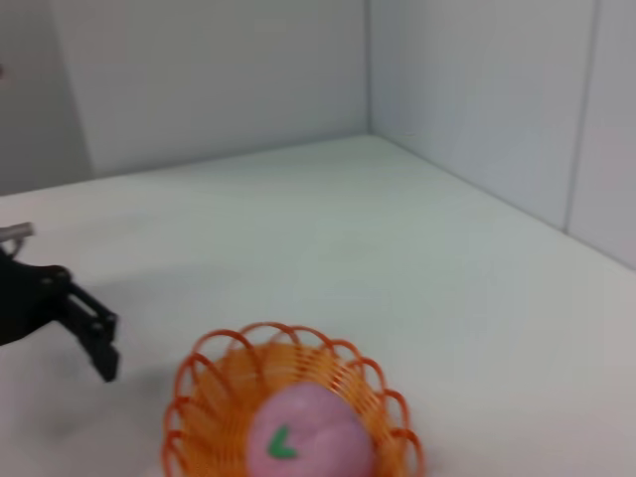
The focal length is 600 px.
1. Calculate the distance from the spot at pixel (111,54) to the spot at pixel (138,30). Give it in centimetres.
4.2 cm.
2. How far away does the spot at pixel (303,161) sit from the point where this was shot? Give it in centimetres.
78.6 cm.
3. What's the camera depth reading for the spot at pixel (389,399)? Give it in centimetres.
38.3 cm.
